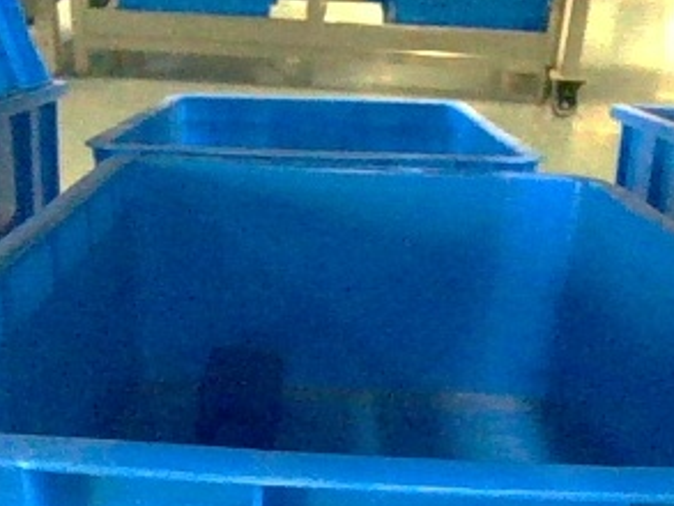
[request] Pixel 139,353 and pixel 24,196: which one is nearer to the camera?
[reply] pixel 139,353
[request] Can you estimate how far pixel 233,428 is from pixel 132,426?
[reply] 0.081 metres
[request] Pixel 465,431: more than 1 metre from the lens or not? Reply YES or NO.
[reply] NO
[request] Is the distance from the camera to pixel 504,412 smaller than the distance from the camera to pixel 233,428? Reply YES or NO.
[reply] NO
